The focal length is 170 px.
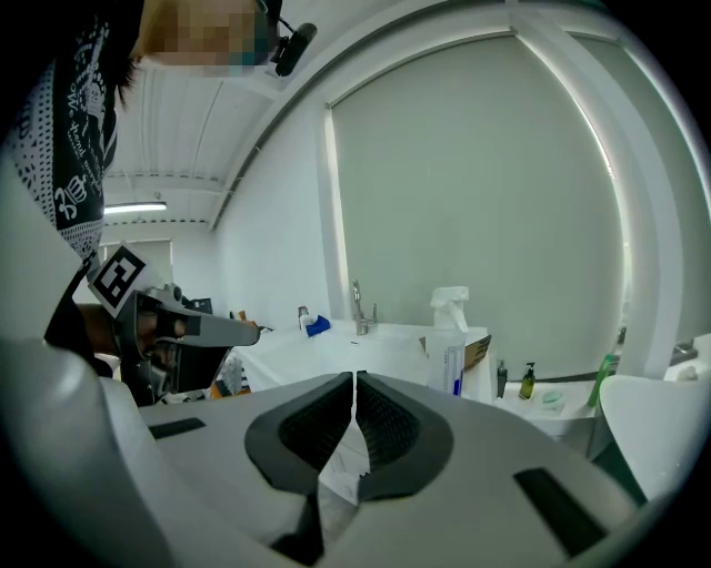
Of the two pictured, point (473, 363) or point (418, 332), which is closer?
point (473, 363)

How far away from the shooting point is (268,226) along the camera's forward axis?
1.364m

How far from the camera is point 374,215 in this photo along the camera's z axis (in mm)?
921

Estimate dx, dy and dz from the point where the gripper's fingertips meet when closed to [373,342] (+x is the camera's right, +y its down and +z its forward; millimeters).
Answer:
(83, 169, 576)

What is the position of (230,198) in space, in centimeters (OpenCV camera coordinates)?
(-215.1, -158.3, 224.0)

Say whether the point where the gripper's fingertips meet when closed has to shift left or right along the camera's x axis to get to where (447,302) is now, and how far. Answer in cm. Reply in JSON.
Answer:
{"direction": "right", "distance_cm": 12.8}

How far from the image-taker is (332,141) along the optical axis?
40.05 inches

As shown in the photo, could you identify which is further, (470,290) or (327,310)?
(327,310)

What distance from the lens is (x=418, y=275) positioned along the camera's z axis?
82.1 cm

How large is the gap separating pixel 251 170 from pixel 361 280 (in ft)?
6.794

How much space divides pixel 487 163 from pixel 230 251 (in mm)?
3128

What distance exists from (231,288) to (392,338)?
279.2 cm

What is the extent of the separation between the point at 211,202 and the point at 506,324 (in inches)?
176.11

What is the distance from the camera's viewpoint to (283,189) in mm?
1173

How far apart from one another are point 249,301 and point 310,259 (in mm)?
1354

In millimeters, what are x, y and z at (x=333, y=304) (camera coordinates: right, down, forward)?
(-135, 90, 1004)

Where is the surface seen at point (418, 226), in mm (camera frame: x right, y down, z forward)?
(317, -322, 786)

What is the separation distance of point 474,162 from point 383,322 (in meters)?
0.970

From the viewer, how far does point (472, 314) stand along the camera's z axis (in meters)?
0.682

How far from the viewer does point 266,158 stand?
138.1cm

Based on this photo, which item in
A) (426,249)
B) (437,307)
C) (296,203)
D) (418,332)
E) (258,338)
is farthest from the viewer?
(296,203)

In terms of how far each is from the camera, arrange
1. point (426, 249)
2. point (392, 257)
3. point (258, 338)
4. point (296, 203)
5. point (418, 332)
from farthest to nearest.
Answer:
point (296, 203)
point (392, 257)
point (426, 249)
point (418, 332)
point (258, 338)

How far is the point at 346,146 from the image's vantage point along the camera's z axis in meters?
0.968

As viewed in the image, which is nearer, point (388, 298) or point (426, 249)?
point (426, 249)

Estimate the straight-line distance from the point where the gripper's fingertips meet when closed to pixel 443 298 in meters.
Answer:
0.174

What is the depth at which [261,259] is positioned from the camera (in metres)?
1.498

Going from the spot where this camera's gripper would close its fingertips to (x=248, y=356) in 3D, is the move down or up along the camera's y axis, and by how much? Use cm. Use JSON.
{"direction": "down", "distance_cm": 21.6}
